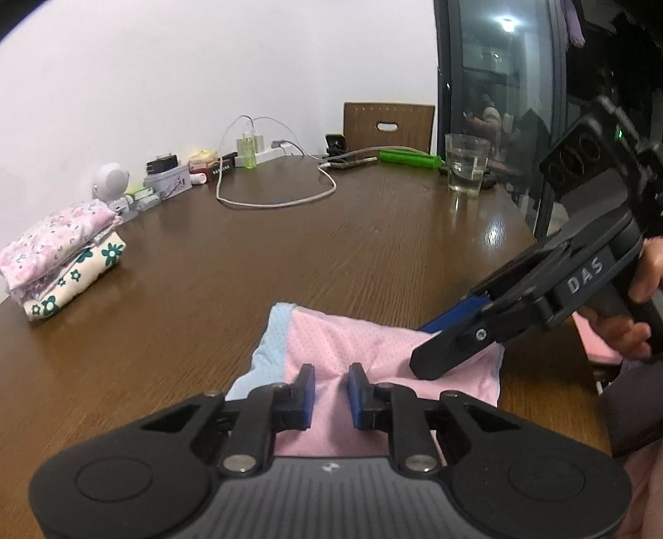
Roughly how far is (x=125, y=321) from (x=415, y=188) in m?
0.508

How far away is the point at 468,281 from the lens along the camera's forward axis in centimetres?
27.2

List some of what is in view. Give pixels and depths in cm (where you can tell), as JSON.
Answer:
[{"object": "dark wooden table", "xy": [290, 249], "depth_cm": 33.8}, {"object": "pink garment", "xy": [373, 353], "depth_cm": 16.9}, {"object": "looped white cable", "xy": [273, 206]}]

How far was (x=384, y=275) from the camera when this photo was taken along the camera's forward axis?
286 millimetres

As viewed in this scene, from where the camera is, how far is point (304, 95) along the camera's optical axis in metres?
1.143

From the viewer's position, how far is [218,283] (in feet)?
0.945

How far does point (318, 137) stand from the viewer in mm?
1336

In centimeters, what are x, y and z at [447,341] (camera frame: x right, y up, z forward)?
(5.8, -2.2, 14.4)

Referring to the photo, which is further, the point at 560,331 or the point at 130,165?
the point at 130,165

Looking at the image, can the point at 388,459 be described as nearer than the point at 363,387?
Yes

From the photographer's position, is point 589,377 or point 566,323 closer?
point 589,377

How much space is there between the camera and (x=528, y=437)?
0.061 meters

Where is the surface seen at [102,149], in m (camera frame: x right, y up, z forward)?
(-0.500, 0.322, 0.467)

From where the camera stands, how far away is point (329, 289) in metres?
0.270

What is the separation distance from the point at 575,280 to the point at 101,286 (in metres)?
0.436

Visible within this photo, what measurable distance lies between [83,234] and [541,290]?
435mm

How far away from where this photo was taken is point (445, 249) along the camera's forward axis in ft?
1.072

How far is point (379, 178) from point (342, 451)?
22.22 inches
